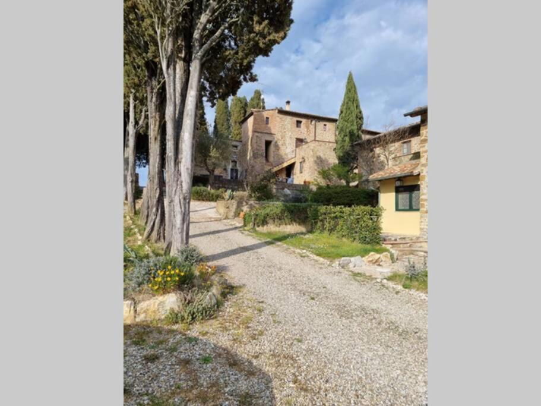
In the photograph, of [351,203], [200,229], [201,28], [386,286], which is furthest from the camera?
[351,203]

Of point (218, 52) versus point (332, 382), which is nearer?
point (332, 382)

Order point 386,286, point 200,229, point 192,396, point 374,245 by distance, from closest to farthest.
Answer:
1. point 192,396
2. point 386,286
3. point 374,245
4. point 200,229

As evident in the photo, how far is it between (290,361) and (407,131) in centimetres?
1794

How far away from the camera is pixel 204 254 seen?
873cm

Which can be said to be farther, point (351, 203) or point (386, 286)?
point (351, 203)

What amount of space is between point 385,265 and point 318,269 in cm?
203

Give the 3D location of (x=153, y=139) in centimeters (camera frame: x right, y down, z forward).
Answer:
(-438, -238, 1053)

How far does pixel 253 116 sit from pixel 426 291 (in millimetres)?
29734

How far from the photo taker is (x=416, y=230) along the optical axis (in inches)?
502

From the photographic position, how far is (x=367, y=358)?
3494mm

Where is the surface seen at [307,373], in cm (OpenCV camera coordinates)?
(43, 194, 318)

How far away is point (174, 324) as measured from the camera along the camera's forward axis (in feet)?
14.0

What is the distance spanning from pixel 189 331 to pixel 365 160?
20.0 m

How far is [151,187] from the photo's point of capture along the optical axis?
1062 centimetres

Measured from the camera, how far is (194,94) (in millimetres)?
7307

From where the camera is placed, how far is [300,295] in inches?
225

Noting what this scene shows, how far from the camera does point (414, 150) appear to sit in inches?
683

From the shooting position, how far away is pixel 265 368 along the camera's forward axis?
10.6ft

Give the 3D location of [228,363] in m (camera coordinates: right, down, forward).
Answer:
(-0.50, 1.92, 3.35)

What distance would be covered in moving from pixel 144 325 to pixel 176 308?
0.50 m

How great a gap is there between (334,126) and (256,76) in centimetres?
2674

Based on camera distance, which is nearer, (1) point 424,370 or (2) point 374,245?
(1) point 424,370
